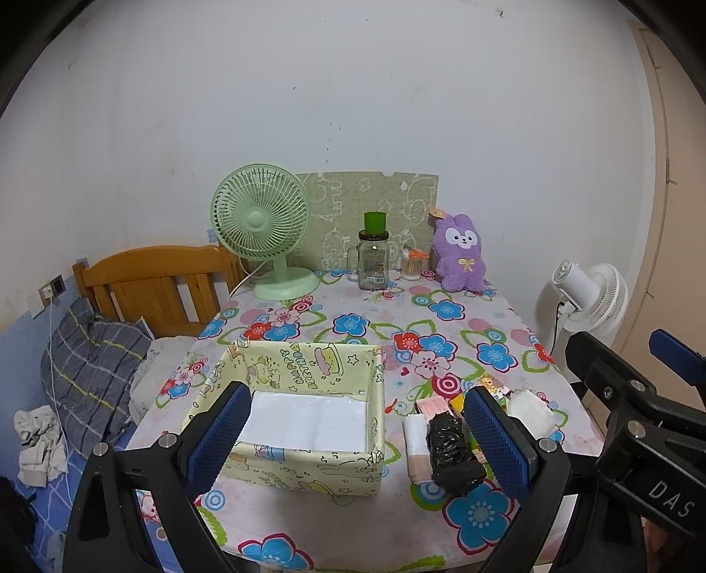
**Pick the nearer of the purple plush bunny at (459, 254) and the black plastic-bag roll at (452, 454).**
The black plastic-bag roll

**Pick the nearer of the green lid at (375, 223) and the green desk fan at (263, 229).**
The green desk fan

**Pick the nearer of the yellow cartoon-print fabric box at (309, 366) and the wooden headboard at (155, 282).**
The yellow cartoon-print fabric box

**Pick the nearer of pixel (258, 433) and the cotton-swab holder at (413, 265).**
Pixel (258, 433)

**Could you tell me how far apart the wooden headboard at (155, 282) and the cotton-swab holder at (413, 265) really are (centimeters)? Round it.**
88 centimeters

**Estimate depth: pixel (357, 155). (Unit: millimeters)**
640 millimeters

